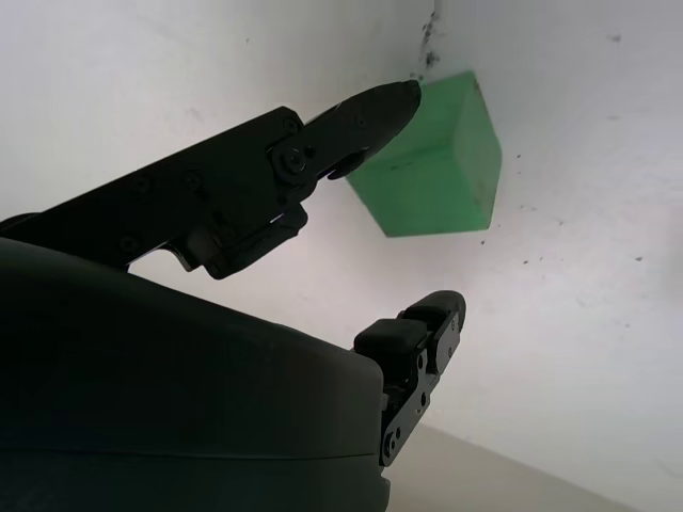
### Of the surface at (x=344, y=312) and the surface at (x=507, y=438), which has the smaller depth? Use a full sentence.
Comparing the surface at (x=344, y=312) with the surface at (x=507, y=438), the nearer to the camera is the surface at (x=344, y=312).

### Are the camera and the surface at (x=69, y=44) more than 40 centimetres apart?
no

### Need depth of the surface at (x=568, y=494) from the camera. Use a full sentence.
Along the camera's viewing axis, the surface at (x=568, y=494) is 74.0 centimetres out.

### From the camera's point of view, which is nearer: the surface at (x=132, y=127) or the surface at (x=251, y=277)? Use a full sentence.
Depth-wise, of the surface at (x=132, y=127) and the surface at (x=251, y=277), the nearer is the surface at (x=132, y=127).

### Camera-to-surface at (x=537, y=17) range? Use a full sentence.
The z-distance from the camera to the surface at (x=537, y=17) is 14.9 centimetres.

